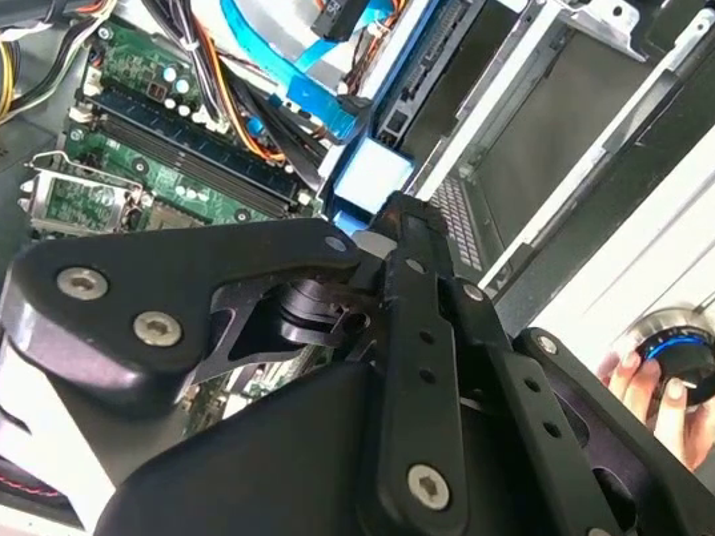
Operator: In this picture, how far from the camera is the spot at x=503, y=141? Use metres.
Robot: Depth: 0.334 m.
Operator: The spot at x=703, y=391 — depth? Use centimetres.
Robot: I'd say 40.0 cm.
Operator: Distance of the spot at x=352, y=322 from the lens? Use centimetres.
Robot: Its depth is about 10.9 cm.
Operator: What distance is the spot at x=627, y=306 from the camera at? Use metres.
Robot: The depth is 0.422 m.
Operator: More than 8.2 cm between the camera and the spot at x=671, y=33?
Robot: Yes
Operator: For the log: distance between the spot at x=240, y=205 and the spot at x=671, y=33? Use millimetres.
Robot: Estimated: 279 mm.
